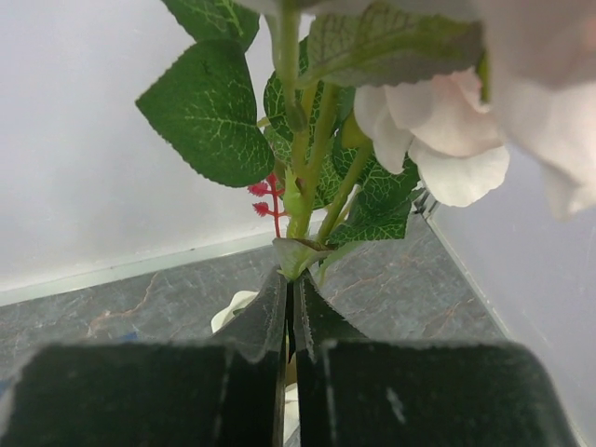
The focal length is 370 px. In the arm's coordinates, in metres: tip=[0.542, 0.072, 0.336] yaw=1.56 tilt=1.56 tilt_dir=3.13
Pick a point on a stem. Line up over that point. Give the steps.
Stem: pixel (365, 151)
Spot straight below the gripper: (291, 275)
Error right in the picture ≈ 0.017 m
Error up in the picture ≈ 0.007 m
Picture right, in the arm's axes = (cos(yaw), sin(yaw)) = (cos(1.56), sin(1.56)) = (0.011, 1.000)
Picture up, in the arm's axes = (-sin(yaw), cos(yaw)) = (-1.000, 0.011)
Move = error right × picture right + error up × picture up = 0.017 × (0.011, 1.000) + 0.007 × (-1.000, 0.011) = (-0.007, 0.017) m
Goal = tip + move = (0.542, 0.072) + (-0.007, 0.017) = (0.535, 0.089) m
Distance to move = √((-0.007)² + 0.017²) = 0.018 m
Already lined up (within 0.02 m)? 0.018 < 0.02, so yes
